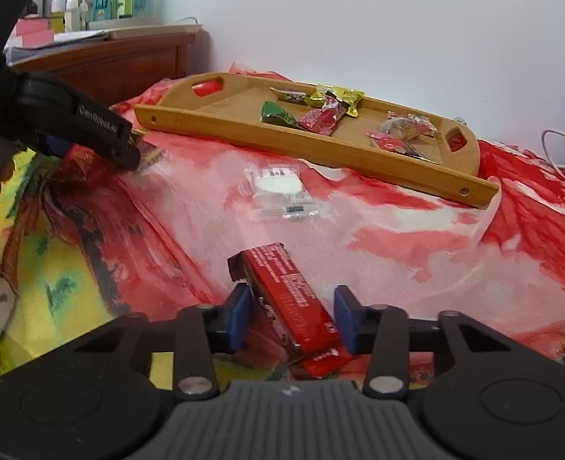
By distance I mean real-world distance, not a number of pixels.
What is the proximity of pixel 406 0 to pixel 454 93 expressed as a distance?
0.228 meters

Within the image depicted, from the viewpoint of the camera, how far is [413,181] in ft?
0.876

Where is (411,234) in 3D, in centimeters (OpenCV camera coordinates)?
(9.2, 0.4, 22.1)

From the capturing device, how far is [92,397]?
4.9cm

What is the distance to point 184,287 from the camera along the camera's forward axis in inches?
6.82

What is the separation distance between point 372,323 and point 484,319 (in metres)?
0.119

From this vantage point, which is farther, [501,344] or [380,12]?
[380,12]

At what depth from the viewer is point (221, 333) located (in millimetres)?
89

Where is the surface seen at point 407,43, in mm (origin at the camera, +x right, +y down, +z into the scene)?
(263, -392, 576)

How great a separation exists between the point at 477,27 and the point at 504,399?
2.405 ft

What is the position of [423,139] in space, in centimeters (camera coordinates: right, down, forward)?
(18.1, -11.5, 38.0)

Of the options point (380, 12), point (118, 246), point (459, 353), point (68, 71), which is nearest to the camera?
point (459, 353)

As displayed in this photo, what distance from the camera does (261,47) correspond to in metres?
0.691

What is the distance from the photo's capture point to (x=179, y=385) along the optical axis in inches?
2.30

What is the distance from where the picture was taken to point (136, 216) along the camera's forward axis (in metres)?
0.214

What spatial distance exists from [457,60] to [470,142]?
0.396 m

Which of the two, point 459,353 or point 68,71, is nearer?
point 459,353

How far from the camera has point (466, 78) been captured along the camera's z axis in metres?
0.565

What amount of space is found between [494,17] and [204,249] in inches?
28.18

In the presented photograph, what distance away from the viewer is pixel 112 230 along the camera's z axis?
0.202m

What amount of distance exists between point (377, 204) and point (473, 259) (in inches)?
3.34

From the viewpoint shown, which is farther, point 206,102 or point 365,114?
point 365,114

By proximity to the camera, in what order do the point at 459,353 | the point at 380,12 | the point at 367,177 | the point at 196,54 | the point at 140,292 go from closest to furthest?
the point at 459,353
the point at 140,292
the point at 367,177
the point at 380,12
the point at 196,54
